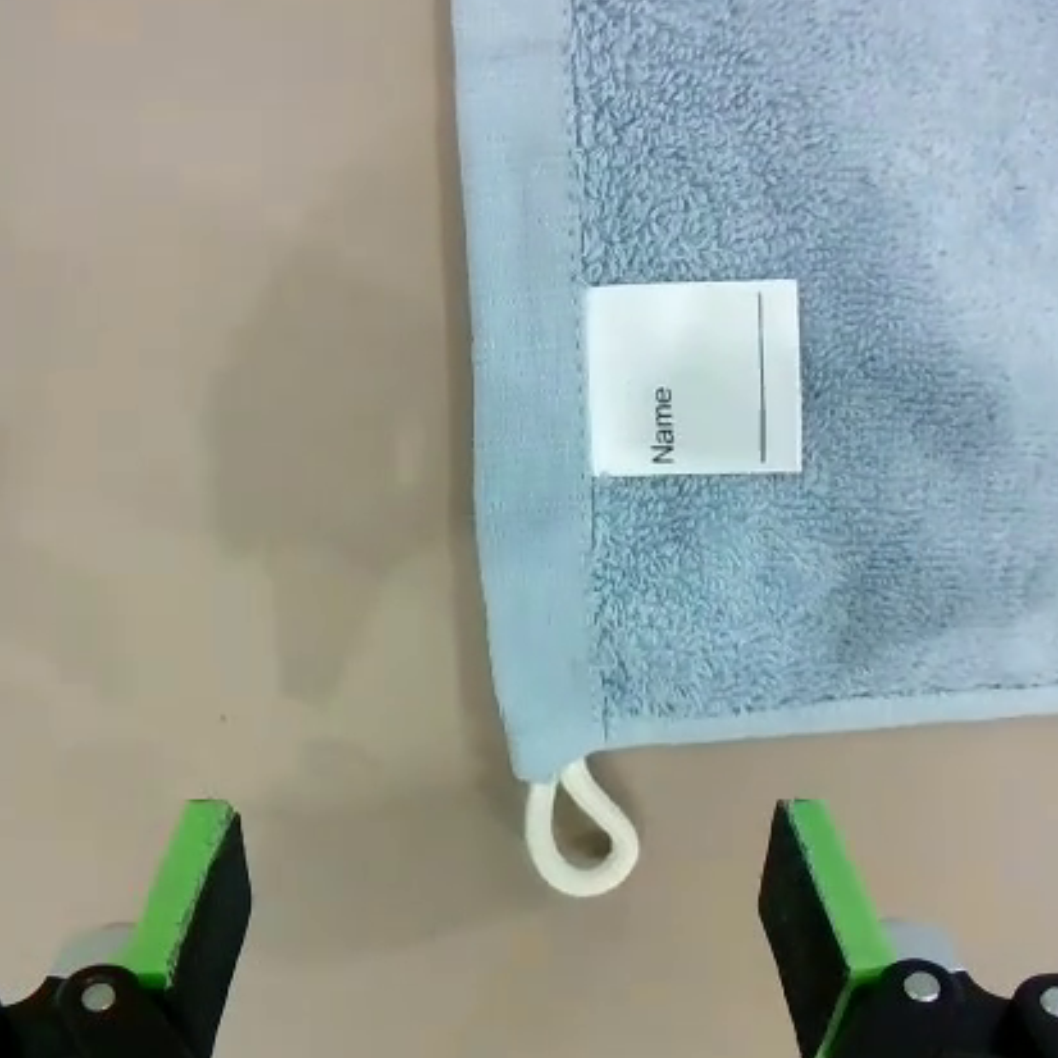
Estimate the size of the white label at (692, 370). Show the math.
Actual span ≈ 3.2 cm
Edges: (690, 282), (695, 474)
Span in pixels = √((695 - 690)² + (474 - 282)²) = 192 px
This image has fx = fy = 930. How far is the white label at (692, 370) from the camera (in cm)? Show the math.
Depth = focal length × actual span / span in pixels = 930 × 3.2 / 192 = 15.5 cm
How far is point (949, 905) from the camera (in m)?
0.19
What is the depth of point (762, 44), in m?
0.13
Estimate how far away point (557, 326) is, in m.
0.14
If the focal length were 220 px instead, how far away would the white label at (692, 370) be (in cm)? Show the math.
Depth = focal length × actual span / span in pixels = 220 × 3.2 / 192 = 3.7 cm
